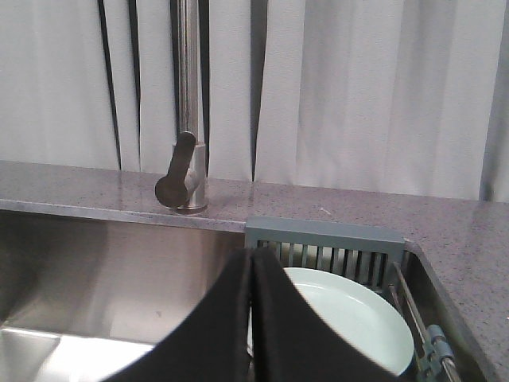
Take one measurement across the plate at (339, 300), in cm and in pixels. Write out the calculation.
Real size ≈ 16.4 cm
Endpoints: (296, 267), (412, 356)
Size in pixels = √((412 − 296)² + (356 − 267)²) = 146 px
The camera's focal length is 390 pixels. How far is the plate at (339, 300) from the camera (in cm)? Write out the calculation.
Distance from the camera = focal length × real size / size in pixels = 390 × 16.4 / 146 = 43.8 cm
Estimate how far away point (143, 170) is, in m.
0.675
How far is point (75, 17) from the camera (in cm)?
61.9
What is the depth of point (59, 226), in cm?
53.5
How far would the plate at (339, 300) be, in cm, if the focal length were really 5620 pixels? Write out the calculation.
Distance from the camera = focal length × real size / size in pixels = 5620 × 16.4 / 146 = 631.3 cm
